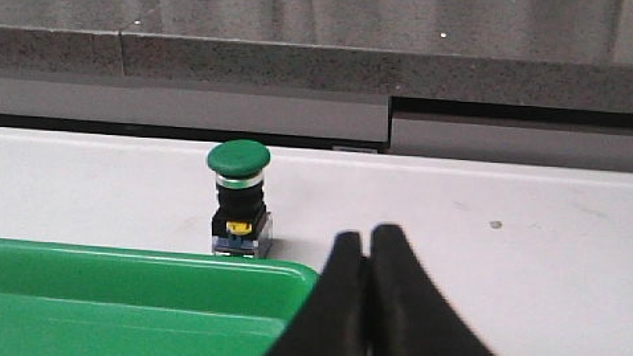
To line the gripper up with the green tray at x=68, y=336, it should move 0.165 metres left and 0.177 metres down.
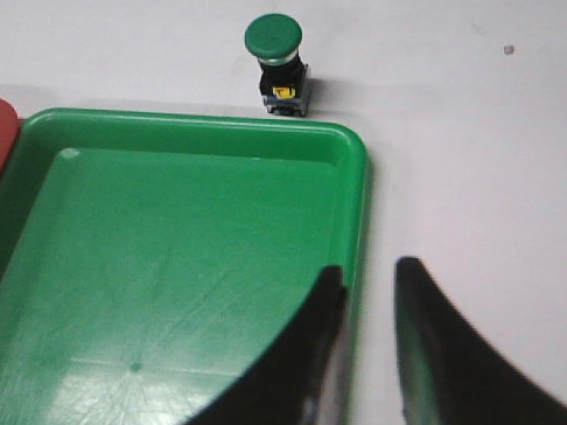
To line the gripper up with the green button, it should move 0.065 metres left and 0.009 metres up.
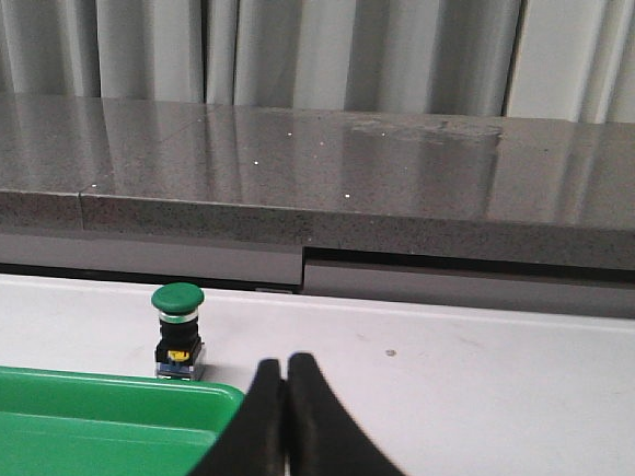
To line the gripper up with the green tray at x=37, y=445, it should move 0.165 metres left and 0.176 metres down.
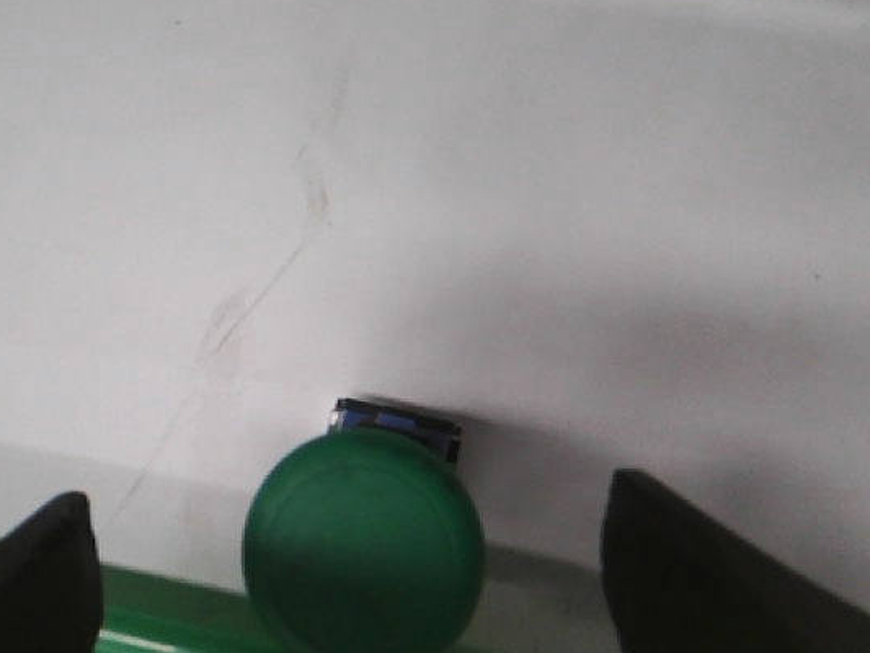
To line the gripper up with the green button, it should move 0.000 metres right and 0.006 metres down.
